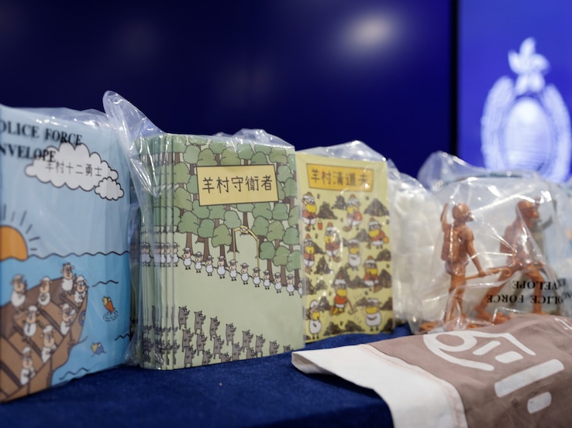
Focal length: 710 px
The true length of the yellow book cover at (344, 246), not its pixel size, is 0.19 meters.
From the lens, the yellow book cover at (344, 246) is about 0.79 meters away.
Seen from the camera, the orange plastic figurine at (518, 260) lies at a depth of 0.77 meters.
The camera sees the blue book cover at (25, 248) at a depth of 0.56 meters.
